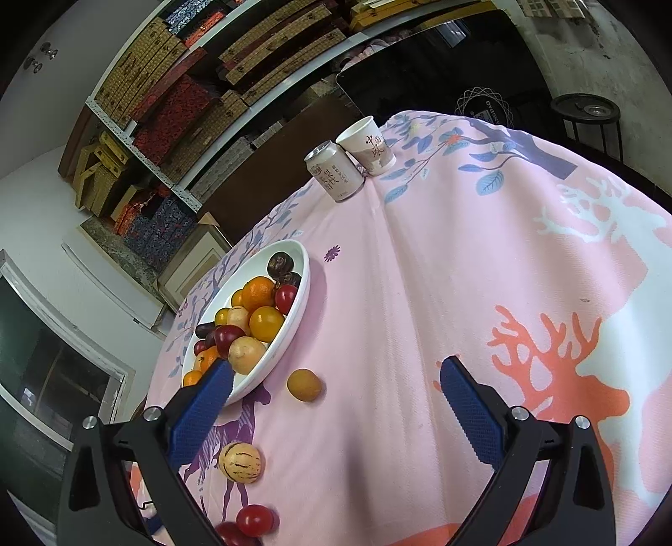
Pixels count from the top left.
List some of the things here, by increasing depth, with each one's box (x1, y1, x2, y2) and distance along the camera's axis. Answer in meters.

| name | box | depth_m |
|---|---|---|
| brown round fruit | [287, 369, 323, 402] | 0.191 |
| brown round fruit | [228, 336, 266, 375] | 0.228 |
| red tomato | [275, 284, 298, 316] | 0.255 |
| orange fruit | [183, 369, 202, 387] | 0.262 |
| orange fruit | [194, 346, 220, 374] | 0.269 |
| orange fruit | [242, 276, 275, 313] | 0.298 |
| orange fruit | [231, 289, 243, 307] | 0.333 |
| white paper cup | [336, 116, 396, 176] | 0.340 |
| silver beverage can | [304, 140, 365, 202] | 0.359 |
| patterned storage box | [134, 75, 220, 165] | 0.731 |
| patterned storage box | [162, 91, 248, 182] | 0.858 |

